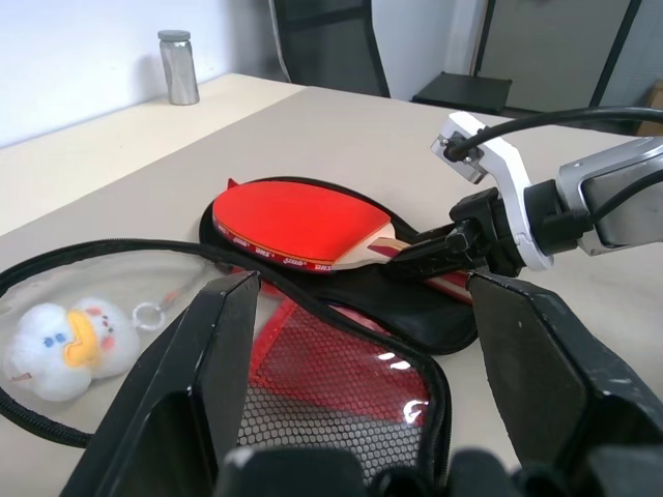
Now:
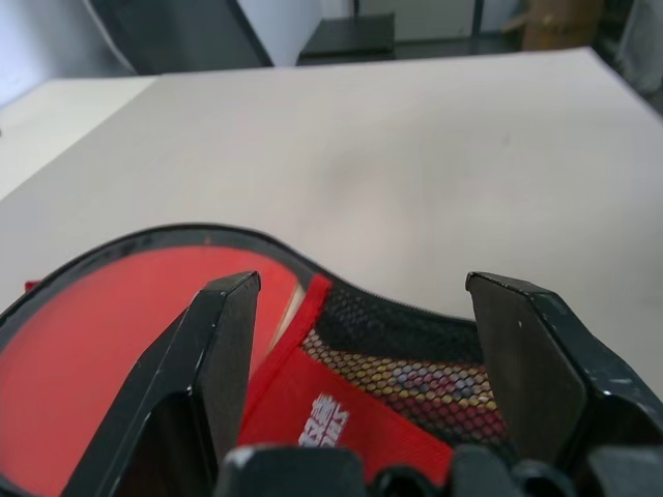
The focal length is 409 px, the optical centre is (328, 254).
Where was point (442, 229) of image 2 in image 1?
hidden
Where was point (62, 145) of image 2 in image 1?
[238, 117]
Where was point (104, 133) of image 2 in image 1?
[266, 115]
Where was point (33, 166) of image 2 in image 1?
[219, 125]
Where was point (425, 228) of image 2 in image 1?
hidden
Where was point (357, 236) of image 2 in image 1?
[424, 208]
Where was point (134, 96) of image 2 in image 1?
[288, 96]
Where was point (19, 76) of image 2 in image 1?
[213, 65]
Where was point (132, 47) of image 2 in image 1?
[293, 62]
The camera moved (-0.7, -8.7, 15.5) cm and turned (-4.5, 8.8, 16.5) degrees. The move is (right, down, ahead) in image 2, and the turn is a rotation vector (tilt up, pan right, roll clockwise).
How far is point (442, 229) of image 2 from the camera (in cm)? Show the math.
Same point in image 1: hidden, so can't triangulate
Depth ≈ 26.6 cm
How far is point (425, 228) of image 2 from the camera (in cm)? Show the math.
Same point in image 1: hidden, so can't triangulate
Depth ≈ 26.9 cm
